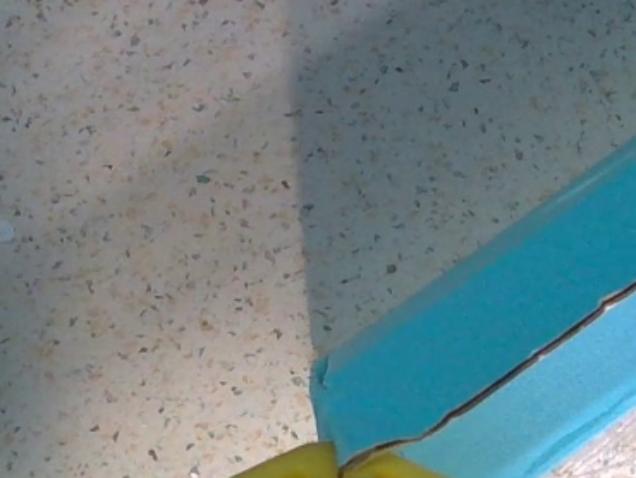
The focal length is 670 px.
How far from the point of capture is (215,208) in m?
0.240

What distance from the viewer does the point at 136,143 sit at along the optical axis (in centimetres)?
24.2

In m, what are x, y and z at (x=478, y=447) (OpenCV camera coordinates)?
(0.024, 0.031, 0.099)

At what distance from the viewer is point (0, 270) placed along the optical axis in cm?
23.7

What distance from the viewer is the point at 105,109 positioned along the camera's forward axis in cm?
24.4

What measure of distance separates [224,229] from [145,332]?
45 mm

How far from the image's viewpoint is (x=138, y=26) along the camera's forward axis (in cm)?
24.7

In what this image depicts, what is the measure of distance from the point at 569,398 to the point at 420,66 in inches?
6.60

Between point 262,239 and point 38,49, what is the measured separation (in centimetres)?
10.9

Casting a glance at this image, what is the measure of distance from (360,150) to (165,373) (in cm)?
10.4

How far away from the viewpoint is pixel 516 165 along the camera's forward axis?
242 millimetres

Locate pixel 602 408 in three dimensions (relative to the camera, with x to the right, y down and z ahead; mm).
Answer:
(45, 27, 105)

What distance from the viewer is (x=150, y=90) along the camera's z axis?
24.5 centimetres

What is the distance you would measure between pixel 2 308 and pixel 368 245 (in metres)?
0.130

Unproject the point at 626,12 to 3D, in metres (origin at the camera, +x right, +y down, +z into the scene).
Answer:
(0.117, -0.086, 0.249)

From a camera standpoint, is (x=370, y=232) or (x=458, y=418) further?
(x=370, y=232)

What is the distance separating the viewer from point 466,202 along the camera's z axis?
9.47 inches

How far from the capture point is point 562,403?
0.103 metres

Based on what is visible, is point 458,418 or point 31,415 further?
point 31,415

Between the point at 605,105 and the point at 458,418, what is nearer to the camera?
the point at 458,418

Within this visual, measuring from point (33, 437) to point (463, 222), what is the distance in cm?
16.7
